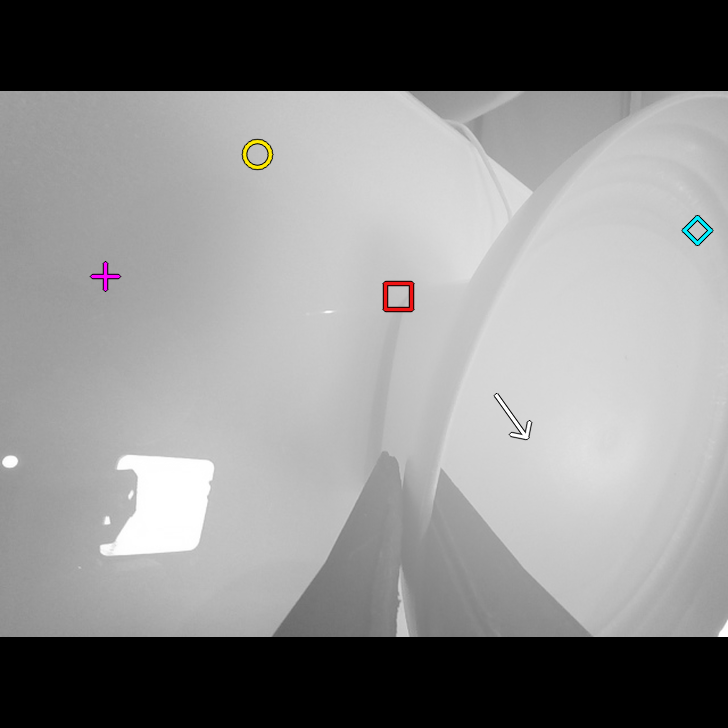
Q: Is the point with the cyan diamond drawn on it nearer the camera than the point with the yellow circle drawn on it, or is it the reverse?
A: The point with the cyan diamond drawn on it.
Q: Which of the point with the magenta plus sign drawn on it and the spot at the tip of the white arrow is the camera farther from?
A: The point with the magenta plus sign drawn on it.
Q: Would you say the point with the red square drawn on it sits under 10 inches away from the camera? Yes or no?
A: No.
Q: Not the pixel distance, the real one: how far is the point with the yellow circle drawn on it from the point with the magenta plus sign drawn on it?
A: 7.0 inches.
